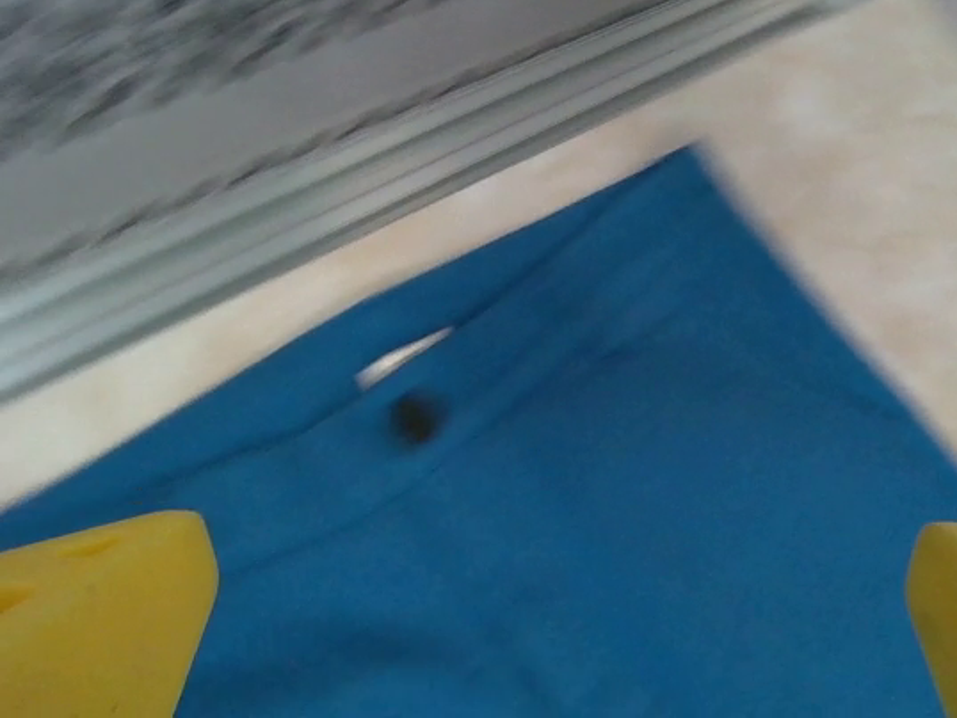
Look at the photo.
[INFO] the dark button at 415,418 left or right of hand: left
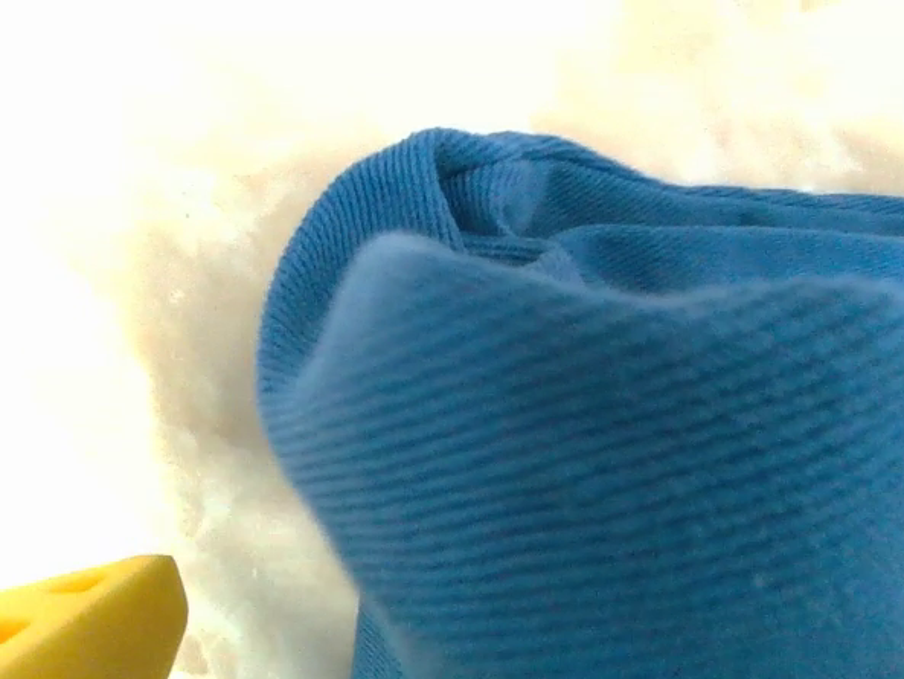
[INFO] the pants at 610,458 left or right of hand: right
